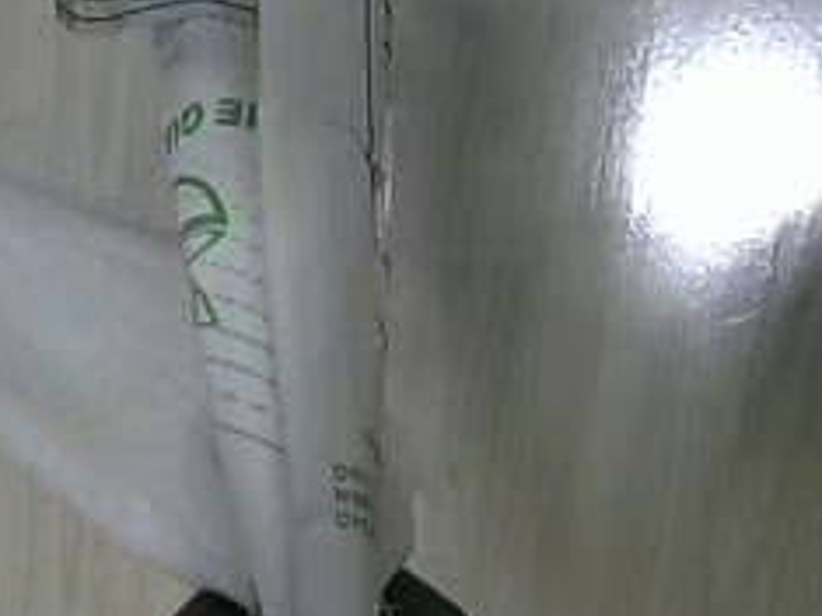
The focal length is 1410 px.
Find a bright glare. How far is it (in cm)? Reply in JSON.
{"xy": [746, 120], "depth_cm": 56.3}
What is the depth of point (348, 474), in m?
0.088
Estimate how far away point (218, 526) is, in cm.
10.0
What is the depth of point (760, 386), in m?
0.579
